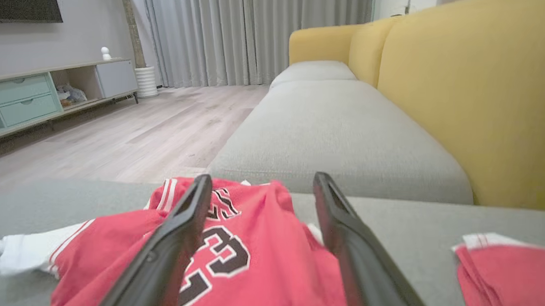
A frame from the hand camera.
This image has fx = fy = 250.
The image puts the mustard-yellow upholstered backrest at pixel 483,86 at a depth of 1.7 feet.
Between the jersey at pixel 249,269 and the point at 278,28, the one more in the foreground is the jersey at pixel 249,269.
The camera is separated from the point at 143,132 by 6.1 feet.
